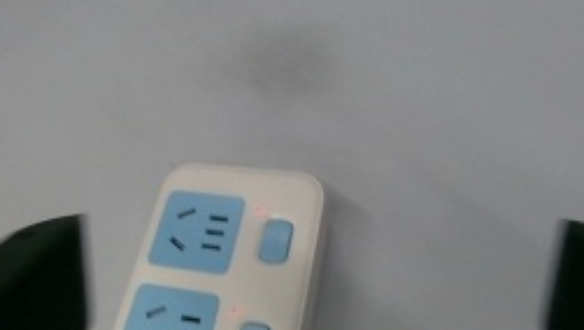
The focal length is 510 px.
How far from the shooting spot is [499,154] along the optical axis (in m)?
0.23

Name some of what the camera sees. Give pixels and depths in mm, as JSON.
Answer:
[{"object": "power strip", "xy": [208, 326], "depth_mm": 179}]

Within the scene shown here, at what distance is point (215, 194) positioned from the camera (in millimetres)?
209

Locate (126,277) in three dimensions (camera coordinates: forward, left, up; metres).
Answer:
(0.227, 0.076, -0.052)

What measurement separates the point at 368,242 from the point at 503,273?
55 millimetres

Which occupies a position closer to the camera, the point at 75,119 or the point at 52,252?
the point at 52,252

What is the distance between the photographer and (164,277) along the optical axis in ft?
0.63

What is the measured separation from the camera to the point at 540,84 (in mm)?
248

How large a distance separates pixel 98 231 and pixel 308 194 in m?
0.11

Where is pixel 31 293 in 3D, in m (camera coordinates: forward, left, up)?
(0.071, 0.038, -0.019)

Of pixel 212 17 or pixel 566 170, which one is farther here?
pixel 212 17

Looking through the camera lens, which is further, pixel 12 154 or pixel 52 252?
pixel 12 154

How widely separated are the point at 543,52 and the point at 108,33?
249 mm

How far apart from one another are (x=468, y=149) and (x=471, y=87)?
0.120 ft

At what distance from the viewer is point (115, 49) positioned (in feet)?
1.02

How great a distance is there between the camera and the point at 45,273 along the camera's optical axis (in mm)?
75

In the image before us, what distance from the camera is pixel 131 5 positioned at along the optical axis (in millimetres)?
332

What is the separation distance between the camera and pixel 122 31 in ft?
1.05
